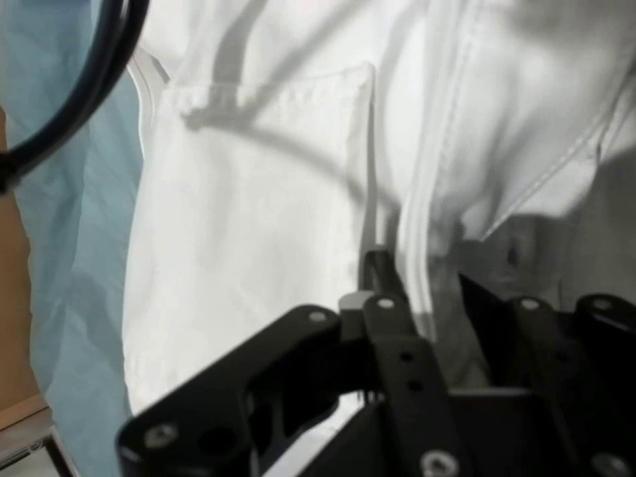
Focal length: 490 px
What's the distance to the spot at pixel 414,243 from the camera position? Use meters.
0.130 meters or so.

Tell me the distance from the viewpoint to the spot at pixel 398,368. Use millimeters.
Its depth is about 94 millimeters.

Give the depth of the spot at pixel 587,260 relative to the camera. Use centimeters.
Estimated at 15.0 centimeters.

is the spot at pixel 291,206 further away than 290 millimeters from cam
No.

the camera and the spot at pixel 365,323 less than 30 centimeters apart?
Yes.

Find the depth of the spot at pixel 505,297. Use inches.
Estimated at 5.8 inches.

